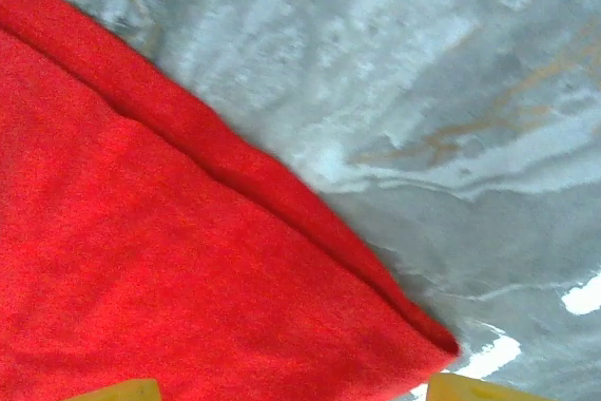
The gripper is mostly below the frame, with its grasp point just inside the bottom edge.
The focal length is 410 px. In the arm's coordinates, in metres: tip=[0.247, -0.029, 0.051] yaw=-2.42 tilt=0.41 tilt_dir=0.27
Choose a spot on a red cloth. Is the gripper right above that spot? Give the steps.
Red cloth: pixel (130, 244)
Spot straight below the gripper: (337, 323)
Offset right in the picture ≈ -0.076 m
Offset up in the picture ≈ 0.019 m
Picture right, in the arm's axes = (cos(yaw), sin(yaw)) = (cos(-2.42), sin(-2.42)) = (-0.751, -0.661)
Picture up, in the arm's axes = (-sin(yaw), cos(yaw)) = (0.661, -0.751)
Move = offset right × picture right + offset up × picture up = -0.076 × (-0.751, -0.661) + 0.019 × (0.661, -0.751) = (0.070, 0.036) m
New position = tip + move = (0.247, -0.029) + (0.070, 0.036) = (0.317, 0.007) m
Length of the move = √(0.070² + 0.036²) = 0.079 m
Lined up (within 0.02 m)? 0.079 ≥ 0.02, so no
